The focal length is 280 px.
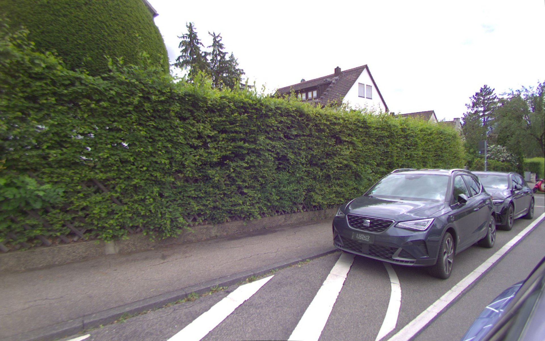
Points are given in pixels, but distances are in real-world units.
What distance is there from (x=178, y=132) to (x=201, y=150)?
57 cm

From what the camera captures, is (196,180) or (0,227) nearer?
(0,227)

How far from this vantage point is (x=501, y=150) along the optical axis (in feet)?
90.9

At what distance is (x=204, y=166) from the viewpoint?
5.32 metres

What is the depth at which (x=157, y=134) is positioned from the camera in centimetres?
464

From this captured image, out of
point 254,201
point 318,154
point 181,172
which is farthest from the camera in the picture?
point 318,154

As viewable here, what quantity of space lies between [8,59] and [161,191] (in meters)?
2.54

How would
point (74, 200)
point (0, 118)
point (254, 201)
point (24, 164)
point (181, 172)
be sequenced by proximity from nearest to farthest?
point (0, 118) → point (24, 164) → point (74, 200) → point (181, 172) → point (254, 201)

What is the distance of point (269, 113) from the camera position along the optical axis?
614cm

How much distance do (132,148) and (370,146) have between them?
6.87 meters

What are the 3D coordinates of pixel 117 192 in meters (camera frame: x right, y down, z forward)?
(-2.36, 0.38, 4.38)

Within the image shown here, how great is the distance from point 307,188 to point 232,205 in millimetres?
2296

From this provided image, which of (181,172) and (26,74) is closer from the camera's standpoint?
(26,74)

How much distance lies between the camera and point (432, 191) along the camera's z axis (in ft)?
20.9

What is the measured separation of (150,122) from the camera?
452 centimetres

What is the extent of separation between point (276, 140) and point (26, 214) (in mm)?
4508

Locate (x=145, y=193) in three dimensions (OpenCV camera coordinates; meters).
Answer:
(-2.02, 0.41, 4.63)

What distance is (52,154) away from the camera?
3.79 m

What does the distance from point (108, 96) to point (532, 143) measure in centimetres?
3412

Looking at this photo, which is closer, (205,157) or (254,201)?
(205,157)

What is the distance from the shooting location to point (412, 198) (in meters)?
4.50

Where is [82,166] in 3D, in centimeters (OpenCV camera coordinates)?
(-272, 0, 410)

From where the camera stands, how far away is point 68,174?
3.92 metres
